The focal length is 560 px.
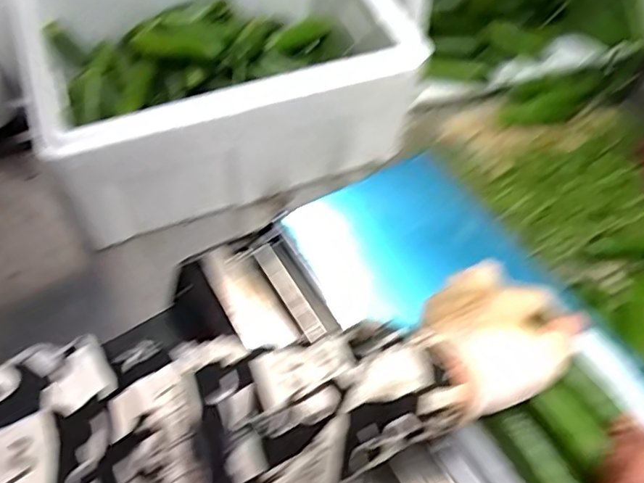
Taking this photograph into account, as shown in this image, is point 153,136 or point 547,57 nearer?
point 153,136

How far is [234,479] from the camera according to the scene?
0.305 m

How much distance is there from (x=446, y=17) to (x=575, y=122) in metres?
0.251

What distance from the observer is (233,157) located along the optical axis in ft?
2.160

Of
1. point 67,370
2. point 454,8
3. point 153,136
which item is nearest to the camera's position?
point 67,370

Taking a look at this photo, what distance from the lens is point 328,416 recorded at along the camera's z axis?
0.330 m

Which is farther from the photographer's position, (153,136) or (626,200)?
(626,200)

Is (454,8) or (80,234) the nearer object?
(80,234)

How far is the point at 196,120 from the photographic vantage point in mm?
581

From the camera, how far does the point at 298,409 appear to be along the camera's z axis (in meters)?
0.321

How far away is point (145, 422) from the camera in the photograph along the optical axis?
29.2 centimetres

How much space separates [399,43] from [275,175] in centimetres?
22.4

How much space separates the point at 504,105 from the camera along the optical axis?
0.860m

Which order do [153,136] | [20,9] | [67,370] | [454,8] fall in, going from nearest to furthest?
[67,370]
[153,136]
[20,9]
[454,8]

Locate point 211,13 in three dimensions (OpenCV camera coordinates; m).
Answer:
(-0.150, -0.309, 0.731)

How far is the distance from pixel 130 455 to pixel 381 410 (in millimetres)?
140

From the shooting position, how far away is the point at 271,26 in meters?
0.738

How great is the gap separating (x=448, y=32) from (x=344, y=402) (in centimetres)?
68.6

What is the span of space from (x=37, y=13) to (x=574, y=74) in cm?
77.9

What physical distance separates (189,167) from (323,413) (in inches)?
15.55

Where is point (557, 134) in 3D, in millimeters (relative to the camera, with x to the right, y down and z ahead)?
(353, -164, 858)

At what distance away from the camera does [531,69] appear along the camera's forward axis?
864 millimetres

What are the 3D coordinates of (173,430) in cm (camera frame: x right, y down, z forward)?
(-7.8, 9.8, 30.0)
